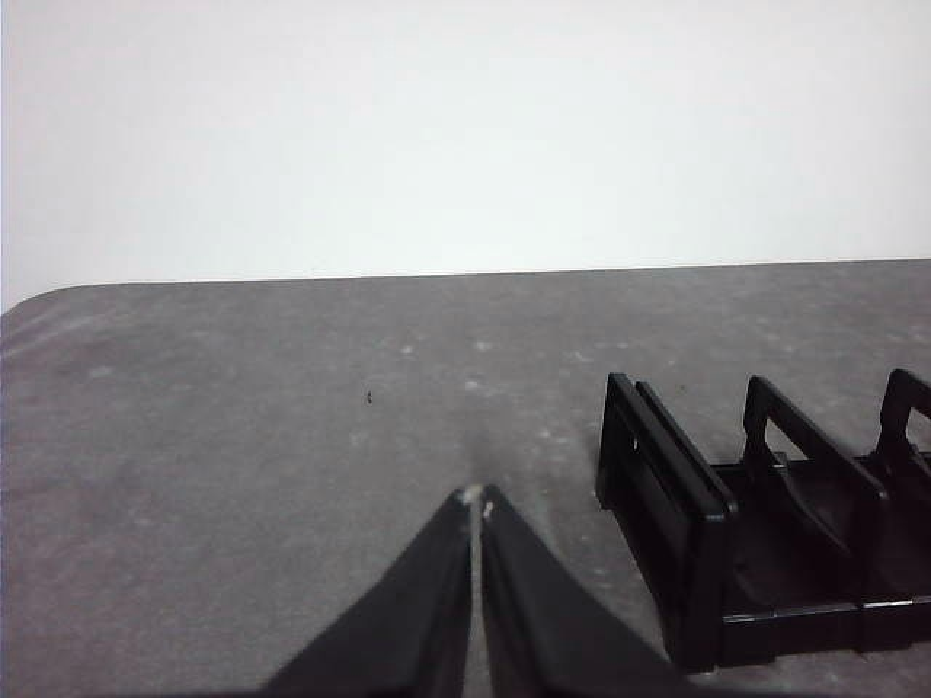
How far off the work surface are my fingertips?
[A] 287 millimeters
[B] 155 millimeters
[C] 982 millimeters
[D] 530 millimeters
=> B
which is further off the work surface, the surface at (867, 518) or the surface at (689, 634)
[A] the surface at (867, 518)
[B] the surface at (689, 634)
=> A
